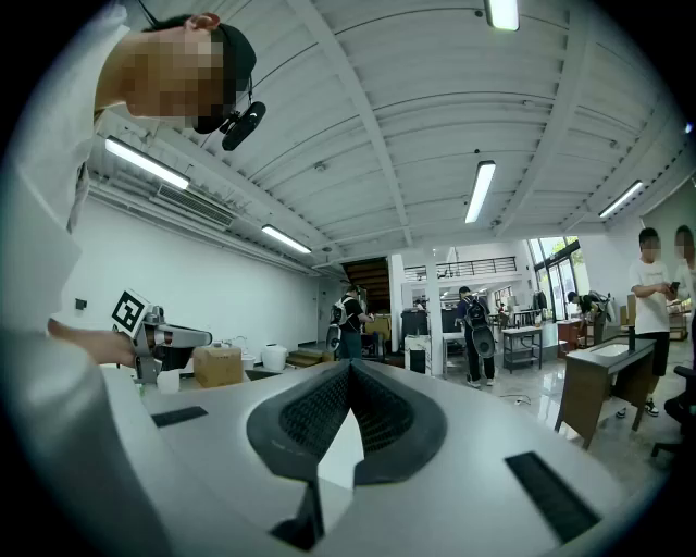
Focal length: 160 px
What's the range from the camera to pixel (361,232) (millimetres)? The depth is 3205 millimetres.
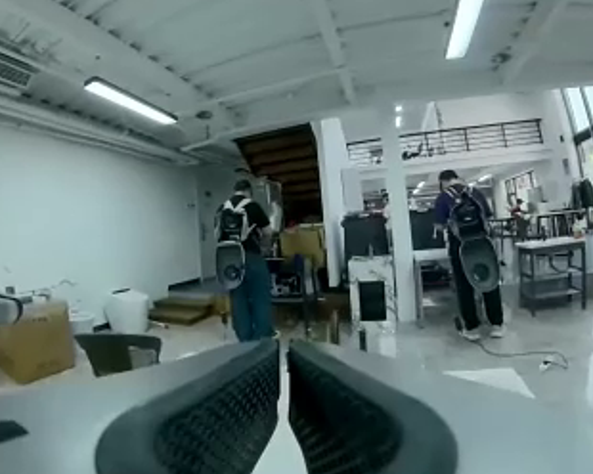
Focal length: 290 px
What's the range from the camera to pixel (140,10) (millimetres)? The depth is 1544 millimetres.
